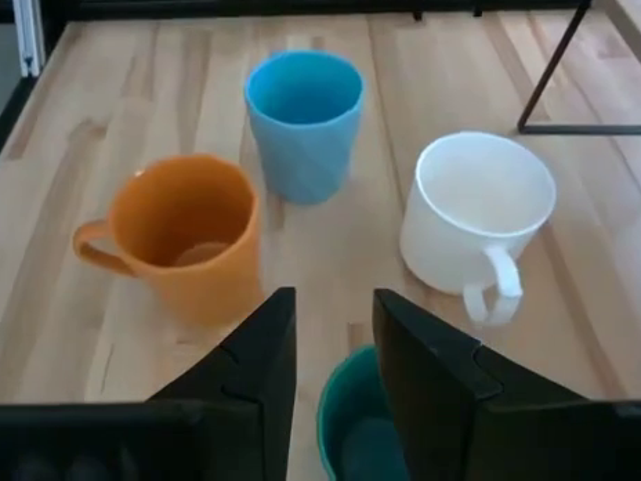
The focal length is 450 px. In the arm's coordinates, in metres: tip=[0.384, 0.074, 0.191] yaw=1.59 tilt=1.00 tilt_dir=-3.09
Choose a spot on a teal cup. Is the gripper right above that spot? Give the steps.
Teal cup: pixel (358, 441)
Where the gripper would land: (336, 429)
Error right in the image ≈ 0.015 m
Error up in the image ≈ 0.010 m (measured in the arm's xy plane; from this camera angle, the point appears below the landing spot)
Image right, in the arm's axes = (cos(yaw), sin(yaw)) = (cos(1.59), sin(1.59)) = (-0.019, 1.000)
Image up, in the arm's axes = (-sin(yaw), cos(yaw)) = (-1.000, -0.019)
Move = error right × image right + error up × image up = 0.015 × (-0.019, 1.000) + 0.010 × (-1.000, -0.019) = (-0.010, 0.015) m
New position = tip + move = (0.384, 0.074) + (-0.010, 0.015) = (0.374, 0.089) m
Length of the move = √((-0.010)² + 0.015²) = 0.018 m
Lined up (within 0.02 m)? 0.018 < 0.02, so yes
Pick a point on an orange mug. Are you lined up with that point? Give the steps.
Orange mug: pixel (181, 224)
Where the gripper would land: (336, 429)
Error right in the image ≈ -0.102 m
Error up in the image ≈ 0.139 m
Image right, in the arm's axes = (cos(yaw), sin(yaw)) = (cos(1.59), sin(1.59)) = (-0.019, 1.000)
Image up, in the arm's axes = (-sin(yaw), cos(yaw)) = (-1.000, -0.019)
Move = error right × image right + error up × image up = -0.102 × (-0.019, 1.000) + 0.139 × (-1.000, -0.019) = (-0.137, -0.105) m
New position = tip + move = (0.384, 0.074) + (-0.137, -0.105) = (0.247, -0.031) m
Length of the move = √((-0.137)² + (-0.105)²) = 0.173 m
Lined up (within 0.02 m)? 0.173 ≥ 0.02, so no
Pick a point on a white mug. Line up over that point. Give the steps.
White mug: pixel (481, 199)
Where the gripper would land: (336, 429)
Error right in the image ≈ 0.110 m
Error up in the image ≈ 0.160 m
Image right, in the arm's axes = (cos(yaw), sin(yaw)) = (cos(1.59), sin(1.59)) = (-0.019, 1.000)
Image up, in the arm's axes = (-sin(yaw), cos(yaw)) = (-1.000, -0.019)
Move = error right × image right + error up × image up = 0.110 × (-0.019, 1.000) + 0.160 × (-1.000, -0.019) = (-0.162, 0.107) m
New position = tip + move = (0.384, 0.074) + (-0.162, 0.107) = (0.222, 0.181) m
Length of the move = √((-0.162)² + 0.107²) = 0.194 m
Lined up before the move (within 0.02 m)? 0.194 ≥ 0.02, so no
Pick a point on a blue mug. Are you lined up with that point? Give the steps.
Blue mug: pixel (303, 91)
Where the gripper would land: (336, 429)
Error right in the image ≈ -0.018 m
Error up in the image ≈ 0.258 m
Image right, in the arm's axes = (cos(yaw), sin(yaw)) = (cos(1.59), sin(1.59)) = (-0.019, 1.000)
Image up, in the arm's axes = (-sin(yaw), cos(yaw)) = (-1.000, -0.019)
Move = error right × image right + error up × image up = -0.018 × (-0.019, 1.000) + 0.258 × (-1.000, -0.019) = (-0.258, -0.023) m
New position = tip + move = (0.384, 0.074) + (-0.258, -0.023) = (0.126, 0.051) m
Length of the move = √((-0.258)² + (-0.023)²) = 0.259 m
Lined up (within 0.02 m)? 0.259 ≥ 0.02, so no
